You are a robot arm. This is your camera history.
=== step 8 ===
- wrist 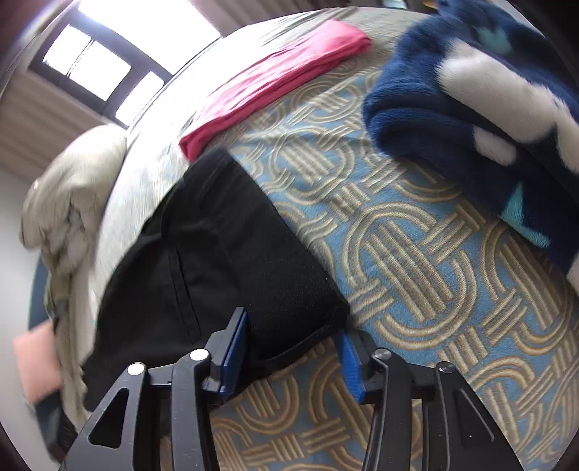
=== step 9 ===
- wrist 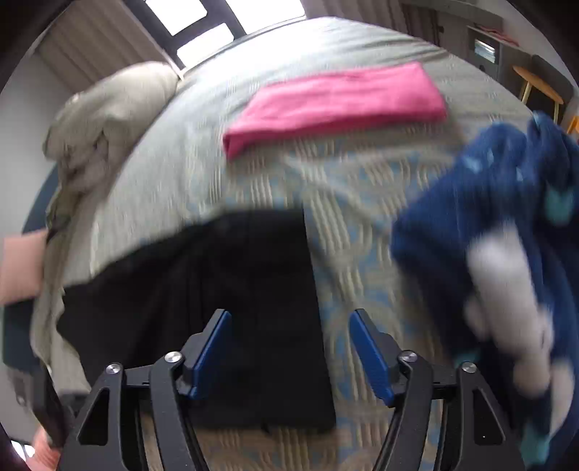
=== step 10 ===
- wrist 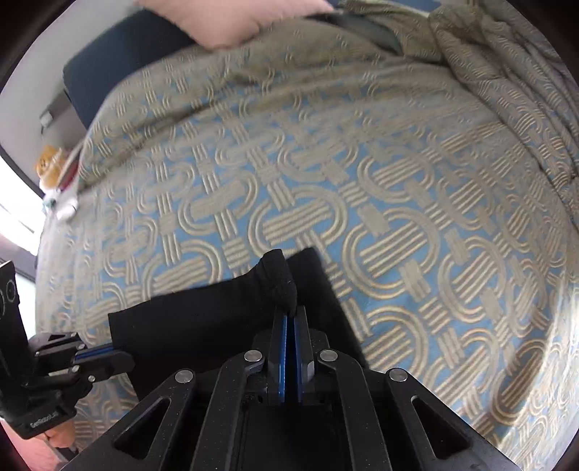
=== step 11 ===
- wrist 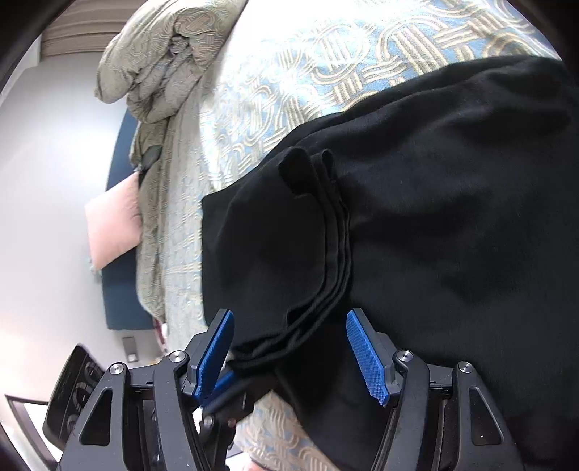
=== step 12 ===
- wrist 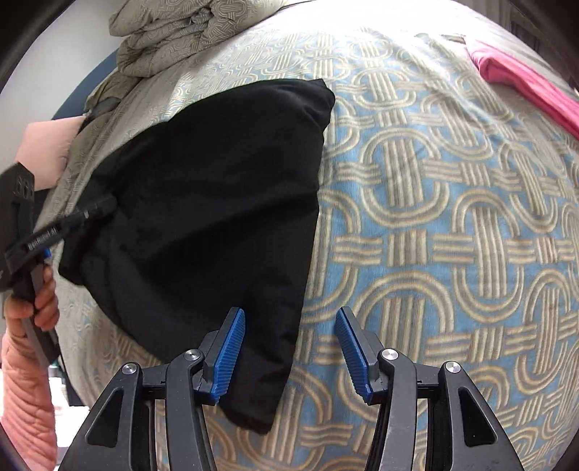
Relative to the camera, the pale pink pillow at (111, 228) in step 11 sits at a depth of 82.3 cm.
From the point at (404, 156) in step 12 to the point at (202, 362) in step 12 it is 19.5 cm.
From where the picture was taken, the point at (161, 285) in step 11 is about 71.5 cm away.
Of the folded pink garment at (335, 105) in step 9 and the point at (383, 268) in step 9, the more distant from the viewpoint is the folded pink garment at (335, 105) in step 9.
